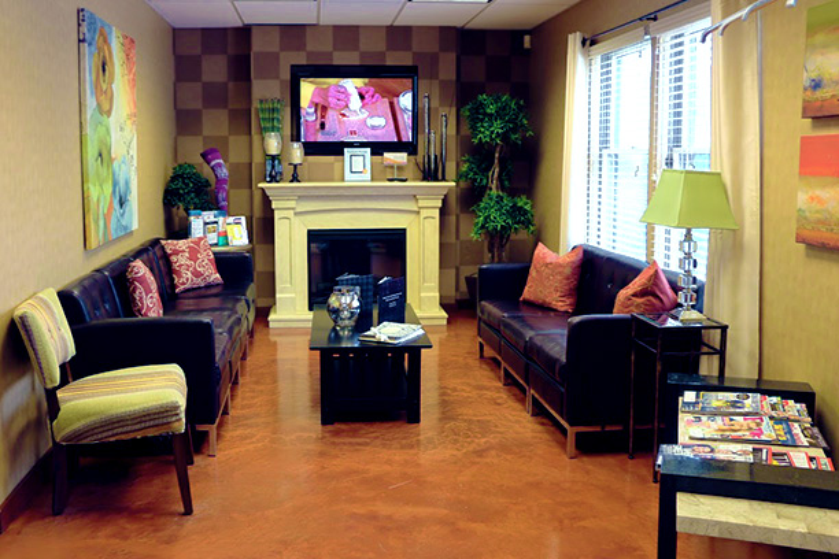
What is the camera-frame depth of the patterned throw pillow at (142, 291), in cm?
521.5
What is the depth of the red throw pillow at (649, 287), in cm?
467.2
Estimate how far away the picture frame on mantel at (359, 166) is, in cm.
811.7
